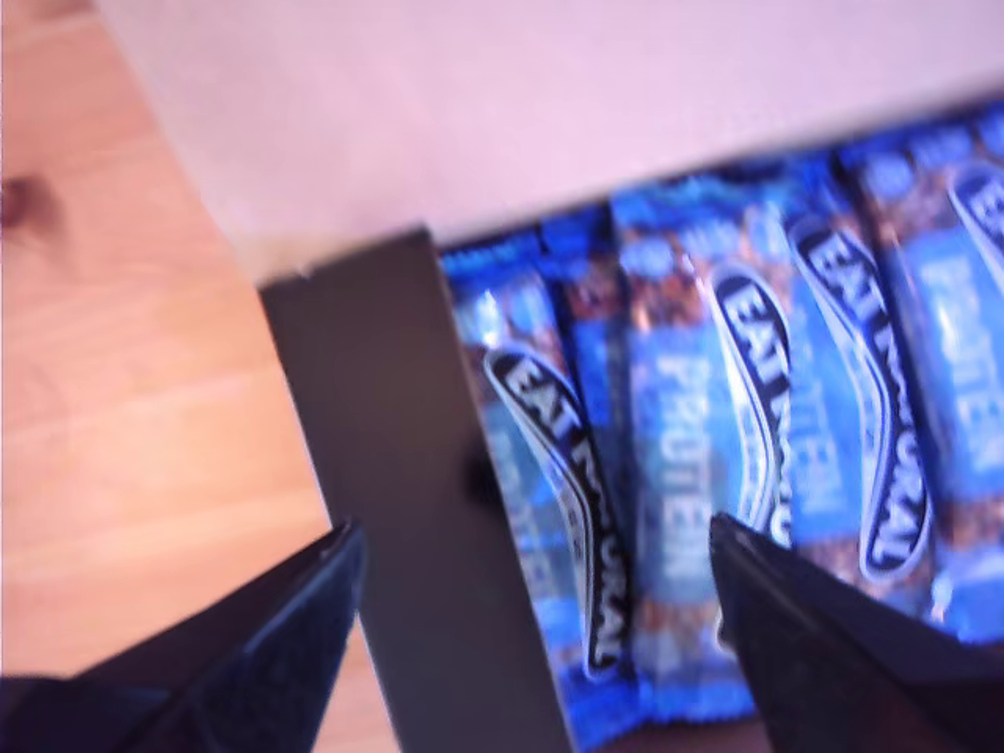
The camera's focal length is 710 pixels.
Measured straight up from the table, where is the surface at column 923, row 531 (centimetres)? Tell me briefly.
It's 6cm up.
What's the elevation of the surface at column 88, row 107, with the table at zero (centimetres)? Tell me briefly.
It's 0cm up.
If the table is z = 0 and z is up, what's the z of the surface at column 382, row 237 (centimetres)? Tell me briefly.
It's 9cm up.
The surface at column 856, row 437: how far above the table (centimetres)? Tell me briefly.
Its height is 6cm.
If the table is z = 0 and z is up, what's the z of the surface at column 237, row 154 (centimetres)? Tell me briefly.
It's 10cm up.
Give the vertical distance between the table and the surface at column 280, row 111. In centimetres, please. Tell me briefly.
Its height is 11cm.
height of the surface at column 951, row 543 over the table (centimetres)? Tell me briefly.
Its height is 6cm.
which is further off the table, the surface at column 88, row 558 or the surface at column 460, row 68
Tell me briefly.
It's the surface at column 460, row 68.
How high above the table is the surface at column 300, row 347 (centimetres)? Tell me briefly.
Its height is 9cm.
